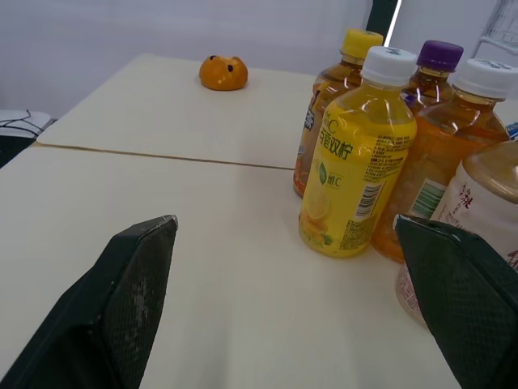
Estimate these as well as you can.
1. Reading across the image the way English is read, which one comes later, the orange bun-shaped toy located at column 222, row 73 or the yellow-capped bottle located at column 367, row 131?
the yellow-capped bottle
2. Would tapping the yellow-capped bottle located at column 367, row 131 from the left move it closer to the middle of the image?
no
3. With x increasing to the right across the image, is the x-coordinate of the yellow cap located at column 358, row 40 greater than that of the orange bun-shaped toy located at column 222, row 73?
yes
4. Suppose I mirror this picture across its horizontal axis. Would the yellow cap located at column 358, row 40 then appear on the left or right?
right
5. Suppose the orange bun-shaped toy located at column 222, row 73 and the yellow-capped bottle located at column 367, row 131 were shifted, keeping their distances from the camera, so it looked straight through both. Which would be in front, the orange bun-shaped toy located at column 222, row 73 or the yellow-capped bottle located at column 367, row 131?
the yellow-capped bottle
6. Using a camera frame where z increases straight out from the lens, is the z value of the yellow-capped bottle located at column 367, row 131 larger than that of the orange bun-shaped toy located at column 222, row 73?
no
